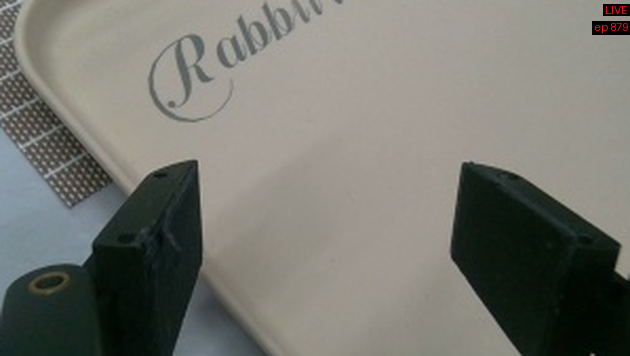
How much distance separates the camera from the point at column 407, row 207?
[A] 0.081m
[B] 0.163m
[B] 0.163m
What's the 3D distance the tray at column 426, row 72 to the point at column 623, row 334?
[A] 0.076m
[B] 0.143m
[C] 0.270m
[B] 0.143m
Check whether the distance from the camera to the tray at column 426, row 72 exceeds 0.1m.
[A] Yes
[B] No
[A] Yes
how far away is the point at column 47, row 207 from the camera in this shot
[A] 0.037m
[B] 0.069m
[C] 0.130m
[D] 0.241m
[C] 0.130m
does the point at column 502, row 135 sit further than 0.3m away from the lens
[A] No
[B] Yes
[A] No
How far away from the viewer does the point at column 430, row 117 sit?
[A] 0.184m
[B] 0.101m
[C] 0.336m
[A] 0.184m
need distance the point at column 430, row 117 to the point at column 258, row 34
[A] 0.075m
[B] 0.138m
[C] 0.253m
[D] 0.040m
[A] 0.075m
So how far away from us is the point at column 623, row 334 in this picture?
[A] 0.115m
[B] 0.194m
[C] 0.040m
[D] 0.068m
[D] 0.068m
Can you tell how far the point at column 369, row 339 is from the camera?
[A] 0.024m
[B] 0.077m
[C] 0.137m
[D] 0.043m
[C] 0.137m
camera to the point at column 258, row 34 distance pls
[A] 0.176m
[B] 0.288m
[A] 0.176m
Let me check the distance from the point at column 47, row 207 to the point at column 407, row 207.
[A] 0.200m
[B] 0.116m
[B] 0.116m
